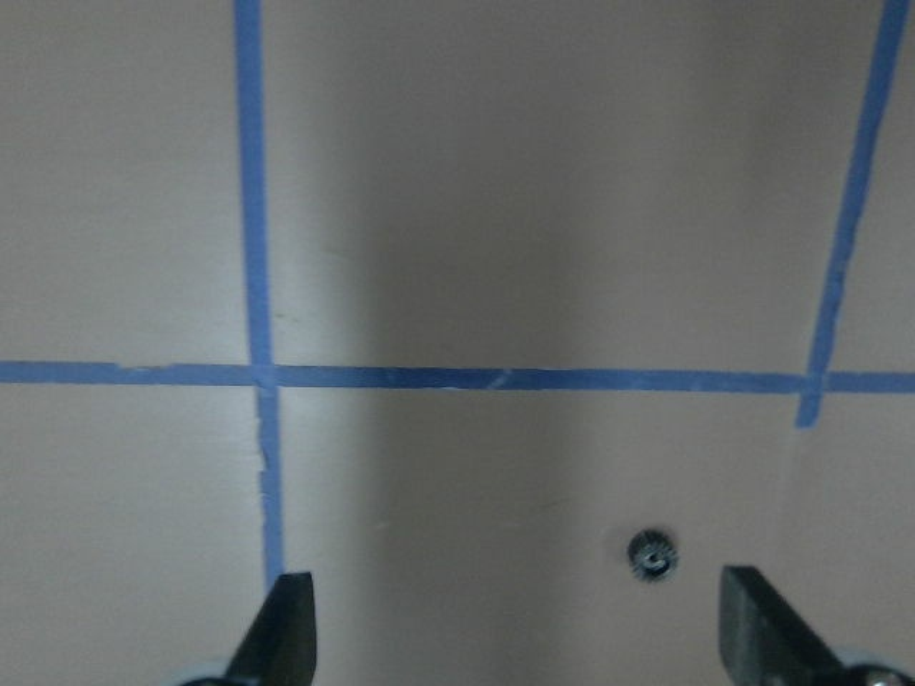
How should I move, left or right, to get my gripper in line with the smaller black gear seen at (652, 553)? To reach the smaller black gear seen at (652, 553), the hand has to go right.
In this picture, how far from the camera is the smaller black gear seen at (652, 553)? The smaller black gear seen at (652, 553) appears at a camera distance of 31.8cm.
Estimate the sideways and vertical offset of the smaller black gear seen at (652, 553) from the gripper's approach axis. To line the gripper up with the smaller black gear seen at (652, 553) in its own frame, it should move 7.8cm right and 6.0cm down.
